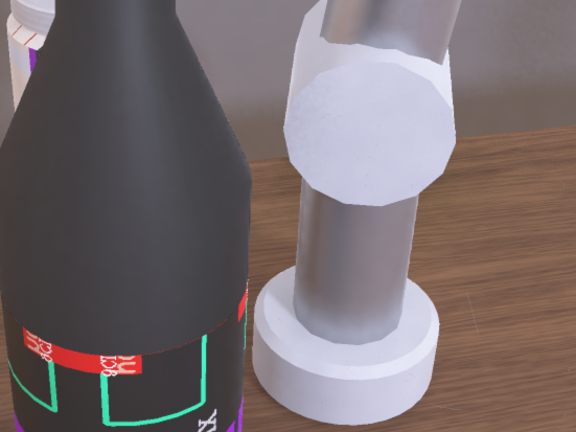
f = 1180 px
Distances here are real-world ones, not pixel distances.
The estimated distance from the spot at pixel x=340, y=321 to the spot at pixel x=389, y=224 is 53 millimeters.
Comparing the spot at pixel x=12, y=28 and the spot at pixel x=490, y=40, the more distant object is the spot at pixel x=490, y=40.
In this photo, of the spot at pixel x=340, y=321 and the spot at pixel x=156, y=395, the more distant one is the spot at pixel x=340, y=321.
In this image, the depth of the spot at pixel x=358, y=287 is roughly 495 millimeters.
In this image, the depth of the spot at pixel x=116, y=251 is roughly 311 millimeters.
From the viewpoint of this photo, the spot at pixel x=389, y=224 is 479 millimeters away.
The vector from the spot at pixel x=490, y=40 to the spot at pixel x=156, y=395 has a length of 742 millimeters.
From the spot at pixel x=12, y=28 to the spot at pixel x=116, y=251 it is 245 millimeters.
